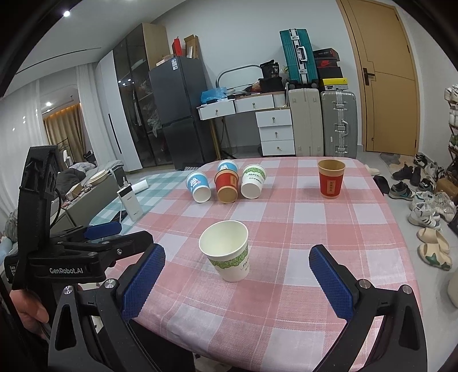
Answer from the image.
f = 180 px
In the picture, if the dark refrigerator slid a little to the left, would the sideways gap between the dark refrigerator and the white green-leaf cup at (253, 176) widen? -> yes
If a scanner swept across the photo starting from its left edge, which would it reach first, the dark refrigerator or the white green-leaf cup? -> the dark refrigerator
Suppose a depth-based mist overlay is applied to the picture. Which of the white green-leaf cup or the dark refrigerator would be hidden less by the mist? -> the white green-leaf cup
